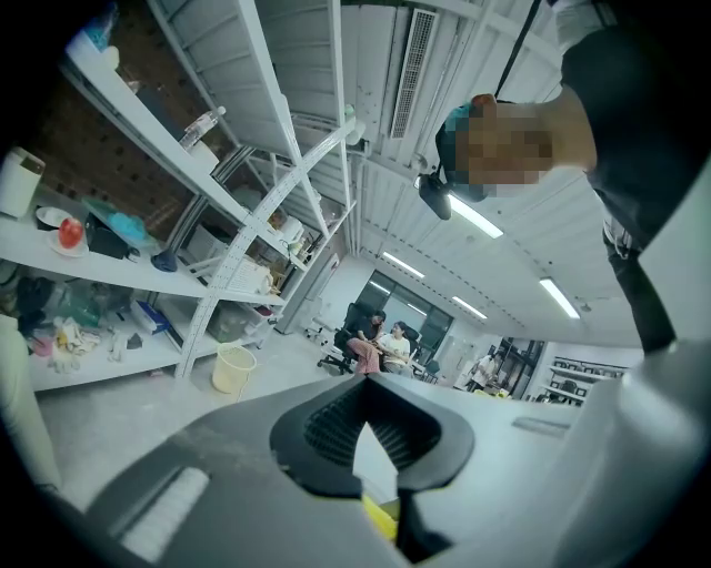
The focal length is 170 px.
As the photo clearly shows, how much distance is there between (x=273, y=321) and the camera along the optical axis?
1.392 metres

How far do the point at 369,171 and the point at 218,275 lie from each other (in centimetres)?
252.9

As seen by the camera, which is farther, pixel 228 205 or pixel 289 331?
pixel 289 331

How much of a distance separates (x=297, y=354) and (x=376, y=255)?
3650 millimetres

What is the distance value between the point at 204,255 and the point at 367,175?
2.507 meters

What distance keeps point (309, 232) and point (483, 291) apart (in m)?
3.890

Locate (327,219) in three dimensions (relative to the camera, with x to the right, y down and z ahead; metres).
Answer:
(-0.349, -0.729, 1.669)

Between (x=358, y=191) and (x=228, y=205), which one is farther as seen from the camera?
(x=358, y=191)

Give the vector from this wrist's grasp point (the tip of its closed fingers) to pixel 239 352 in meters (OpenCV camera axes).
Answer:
(-0.826, 0.380, 0.841)

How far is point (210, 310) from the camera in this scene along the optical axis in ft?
2.317

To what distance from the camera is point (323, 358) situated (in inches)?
93.67

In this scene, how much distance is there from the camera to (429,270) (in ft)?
13.156

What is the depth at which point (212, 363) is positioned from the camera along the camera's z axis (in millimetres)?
896

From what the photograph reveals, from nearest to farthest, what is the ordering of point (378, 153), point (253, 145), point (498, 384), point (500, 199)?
1. point (253, 145)
2. point (500, 199)
3. point (378, 153)
4. point (498, 384)

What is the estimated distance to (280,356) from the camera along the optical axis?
5.484 feet

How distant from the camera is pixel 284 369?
1483 mm

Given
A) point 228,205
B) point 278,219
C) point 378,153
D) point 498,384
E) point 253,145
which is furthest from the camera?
point 498,384

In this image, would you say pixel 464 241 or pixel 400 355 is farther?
pixel 464 241

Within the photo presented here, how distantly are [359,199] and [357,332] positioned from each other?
81.73 inches

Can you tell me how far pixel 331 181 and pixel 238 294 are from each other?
50.99 inches

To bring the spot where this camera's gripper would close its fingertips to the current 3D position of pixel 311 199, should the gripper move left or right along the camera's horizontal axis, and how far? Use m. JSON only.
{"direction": "left", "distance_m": 0.345}

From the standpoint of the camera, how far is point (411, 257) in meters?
3.987

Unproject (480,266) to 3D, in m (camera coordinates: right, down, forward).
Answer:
(2.291, -0.413, 2.800)

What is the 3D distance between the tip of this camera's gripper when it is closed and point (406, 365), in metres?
2.328

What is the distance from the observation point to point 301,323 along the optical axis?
2843mm

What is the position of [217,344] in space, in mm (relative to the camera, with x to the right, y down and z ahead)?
(-959, 377, 892)

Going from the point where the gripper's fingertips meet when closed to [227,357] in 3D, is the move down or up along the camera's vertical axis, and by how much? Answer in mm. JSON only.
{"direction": "down", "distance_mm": 399}
